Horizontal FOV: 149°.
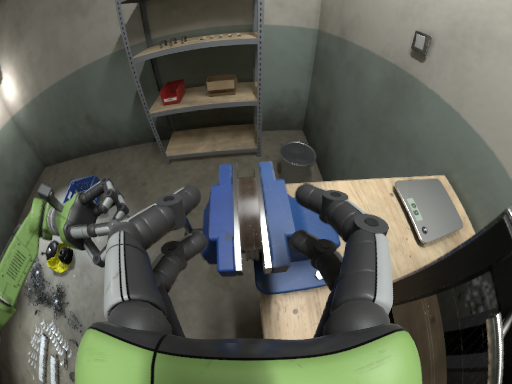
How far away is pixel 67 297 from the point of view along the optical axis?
0.862m

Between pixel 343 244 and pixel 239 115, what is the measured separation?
1.750 metres

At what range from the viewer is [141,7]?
2.636ft

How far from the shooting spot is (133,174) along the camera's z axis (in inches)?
64.26

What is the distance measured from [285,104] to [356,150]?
3.271ft

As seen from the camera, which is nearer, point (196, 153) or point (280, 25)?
point (280, 25)

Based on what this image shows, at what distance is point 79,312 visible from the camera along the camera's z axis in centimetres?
82.0

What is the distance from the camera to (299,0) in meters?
0.932

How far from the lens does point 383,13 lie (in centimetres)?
46.7

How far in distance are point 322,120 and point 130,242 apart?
5.337 ft

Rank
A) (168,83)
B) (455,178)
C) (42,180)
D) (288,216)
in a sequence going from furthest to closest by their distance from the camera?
(42,180) → (168,83) → (455,178) → (288,216)

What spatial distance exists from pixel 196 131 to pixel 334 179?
1384 mm

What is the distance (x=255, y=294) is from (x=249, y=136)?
134.8 cm

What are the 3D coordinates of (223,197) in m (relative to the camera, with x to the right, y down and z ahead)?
(-0.038, 0.006, 0.223)

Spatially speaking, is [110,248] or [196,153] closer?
[110,248]

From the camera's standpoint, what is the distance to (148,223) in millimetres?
81

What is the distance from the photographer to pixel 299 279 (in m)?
0.268

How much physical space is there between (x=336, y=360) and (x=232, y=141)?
5.867 feet

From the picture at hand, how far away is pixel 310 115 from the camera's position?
170.4 cm

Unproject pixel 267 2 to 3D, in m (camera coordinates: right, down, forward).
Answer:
(0.086, -1.422, 0.953)

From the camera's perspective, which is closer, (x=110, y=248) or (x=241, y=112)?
(x=110, y=248)

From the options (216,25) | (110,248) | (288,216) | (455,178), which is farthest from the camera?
(216,25)

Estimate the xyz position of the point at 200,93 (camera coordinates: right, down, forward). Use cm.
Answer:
(-45.5, -80.8, 140.2)
